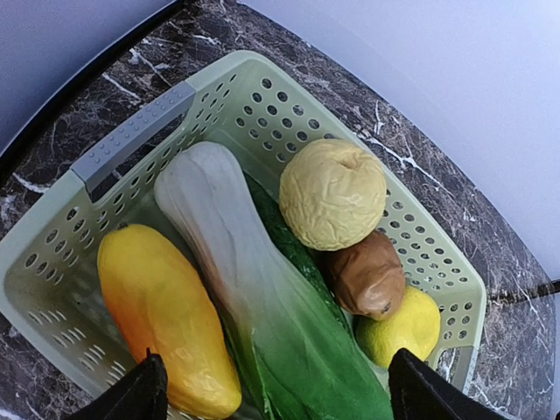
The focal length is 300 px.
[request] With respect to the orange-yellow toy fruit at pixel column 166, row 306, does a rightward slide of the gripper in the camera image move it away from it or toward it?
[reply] away from it
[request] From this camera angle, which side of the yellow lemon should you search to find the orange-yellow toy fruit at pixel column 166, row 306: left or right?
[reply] left
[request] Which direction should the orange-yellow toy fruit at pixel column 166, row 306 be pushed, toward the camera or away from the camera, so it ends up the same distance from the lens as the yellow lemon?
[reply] away from the camera
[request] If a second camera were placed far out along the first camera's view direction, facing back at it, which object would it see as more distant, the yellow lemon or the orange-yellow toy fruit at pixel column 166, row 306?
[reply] the orange-yellow toy fruit
